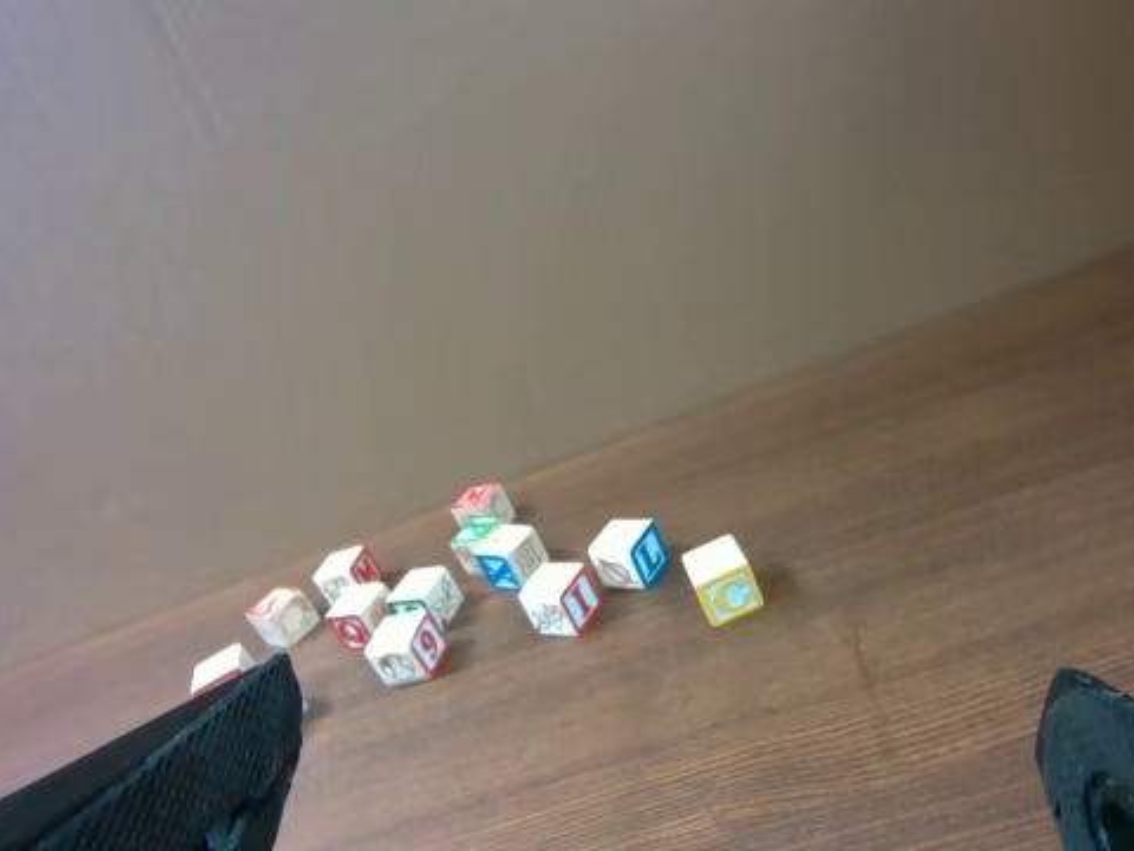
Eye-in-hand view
Pushing the green-faced cube @ column 428, row 592 over toward the larger-looking cube @ column 627, row 551: left or right, camera view? Answer in JSON. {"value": "right"}
If this photo were flipped top-to-bottom, on which side would the red-lettered cube @ column 355, row 615 appear, right or left? Answer in JSON. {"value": "left"}
If a scanner moves across this frame right to left, which of the larger-looking cube @ column 627, row 551 or the green-faced cube @ column 428, row 592 gets scanned earlier? Answer in JSON. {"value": "the larger-looking cube"}
